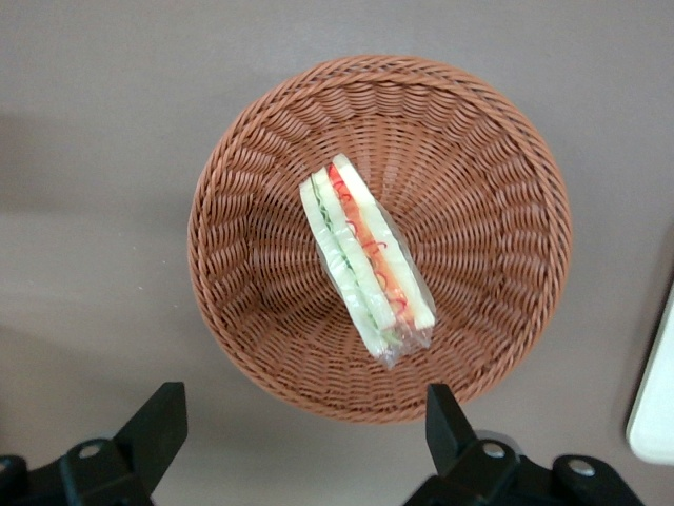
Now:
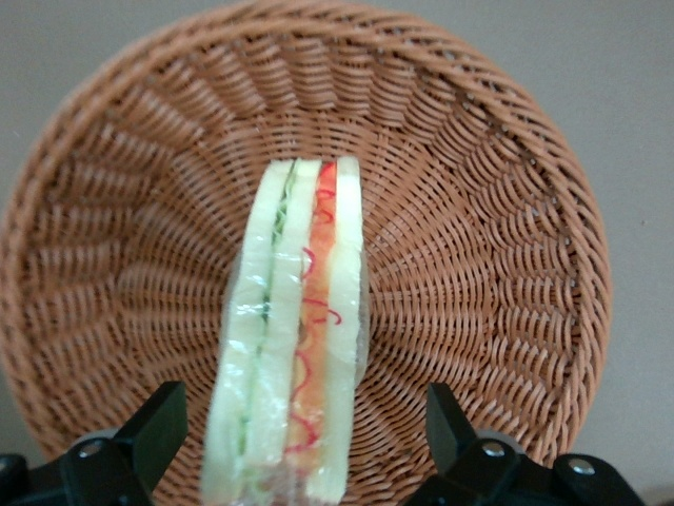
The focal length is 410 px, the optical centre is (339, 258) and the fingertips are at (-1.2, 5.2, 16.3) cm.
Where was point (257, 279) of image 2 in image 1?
[334, 251]
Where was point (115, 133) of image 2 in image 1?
[233, 174]
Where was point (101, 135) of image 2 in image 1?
[227, 177]
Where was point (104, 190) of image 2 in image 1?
[232, 208]
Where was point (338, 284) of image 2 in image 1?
[374, 227]
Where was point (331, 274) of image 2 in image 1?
[367, 225]
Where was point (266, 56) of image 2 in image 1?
[307, 104]
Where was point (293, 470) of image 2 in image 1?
[404, 321]
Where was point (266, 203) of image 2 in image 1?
[313, 211]
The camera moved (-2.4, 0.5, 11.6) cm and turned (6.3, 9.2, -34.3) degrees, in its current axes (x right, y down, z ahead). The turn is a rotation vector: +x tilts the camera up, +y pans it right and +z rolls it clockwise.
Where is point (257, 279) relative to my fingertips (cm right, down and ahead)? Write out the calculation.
Match in image 1: (334, 251)
Lens distortion: small
Without the rotation = (334, 251) rotated by (-6.3, -9.2, 34.3) degrees = (263, 273)
Shift in x = 263 - 257 = 6 px, too small to triangulate
Depth by eye ≈ 15.2 cm
Right of the camera = (x - centre x) · depth / focal length = (257 - 339) · 15.2 / 410 = -3.0 cm
Down from the camera = (y - centre y) · depth / focal length = (279 - 258) · 15.2 / 410 = 0.8 cm
From the fingertips = (right, down, depth) - fingertips = (-3.0, 0.8, 15.2) - (-1.2, 5.2, 16.3) = (-1.8, -4.4, -1.1) cm
Between the fingers? no
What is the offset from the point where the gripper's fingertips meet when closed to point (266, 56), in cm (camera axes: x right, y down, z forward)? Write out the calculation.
Match in image 1: (307, 104)
Lens distortion: small
Without the rotation = (307, 104) rotated by (-6.3, -9.2, 34.3) degrees = (324, 140)
Shift in y = 140 - 56 = 84 px
Pixels from centre = 140 - 258 = -118 px
Depth = (focal length · move down - pixels from centre · move ahead) / shift = (410 · 0.5 - (-118) · 11.6) / 84 = (205 - (-1368.8)) / 84 = 1573.8 / 84 = 18.7 cm
Right of the camera = (x - centre x) · depth / focal length = (266 - 339) · 18.7 / 410 = -3.3 cm
Down from the camera = (y - centre y) · depth / focal length = (56 - 258) · 18.7 / 410 = -9.2 cm
From the fingertips = (right, down, depth) - fingertips = (-3.3, -9.2, 18.7) - (-1.2, 5.2, 16.3) = (-2.1, -14.4, 2.4) cm
Between the fingers? no
